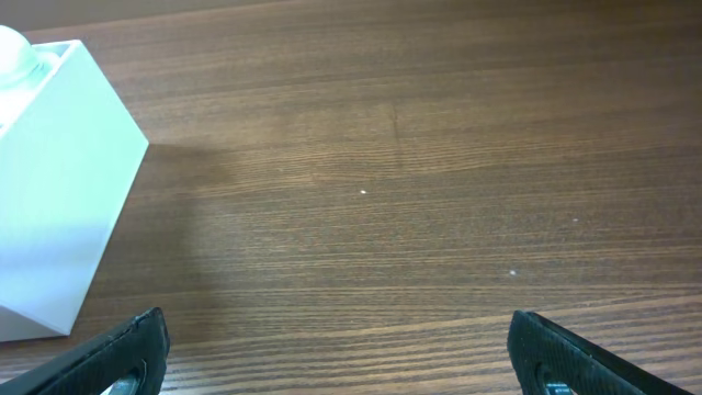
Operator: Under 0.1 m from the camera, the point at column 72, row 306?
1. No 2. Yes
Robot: 1
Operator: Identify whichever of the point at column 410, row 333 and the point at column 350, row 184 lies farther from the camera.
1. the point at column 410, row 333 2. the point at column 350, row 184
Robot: 2
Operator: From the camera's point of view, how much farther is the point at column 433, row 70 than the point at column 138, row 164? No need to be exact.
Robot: 0.06 m
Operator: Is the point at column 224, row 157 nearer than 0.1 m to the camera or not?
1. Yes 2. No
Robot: 2
